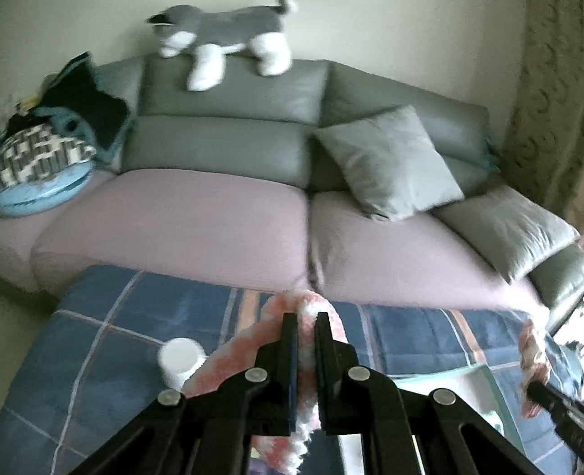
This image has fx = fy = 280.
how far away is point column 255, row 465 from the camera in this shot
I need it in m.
0.230 m.
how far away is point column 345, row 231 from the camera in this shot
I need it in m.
0.708 m.
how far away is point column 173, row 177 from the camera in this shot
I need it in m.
0.850 m.
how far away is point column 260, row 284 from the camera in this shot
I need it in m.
0.522 m.
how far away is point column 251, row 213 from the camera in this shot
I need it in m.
0.722 m.
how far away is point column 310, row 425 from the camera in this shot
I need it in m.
0.095 m.
